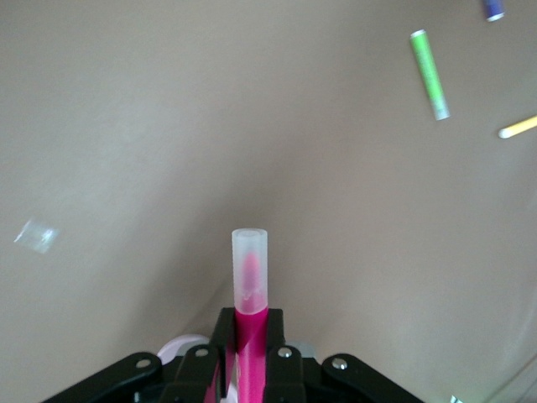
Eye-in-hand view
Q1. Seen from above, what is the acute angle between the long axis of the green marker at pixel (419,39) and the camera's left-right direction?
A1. 70 degrees.

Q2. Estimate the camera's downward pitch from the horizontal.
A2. 71 degrees.

